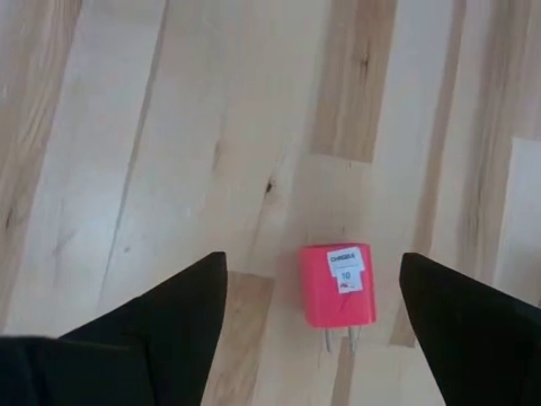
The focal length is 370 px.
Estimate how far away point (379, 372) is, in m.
0.209
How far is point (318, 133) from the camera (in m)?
0.213
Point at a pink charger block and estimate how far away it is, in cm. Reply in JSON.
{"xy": [337, 309], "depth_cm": 17.4}
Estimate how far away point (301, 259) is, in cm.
19.9
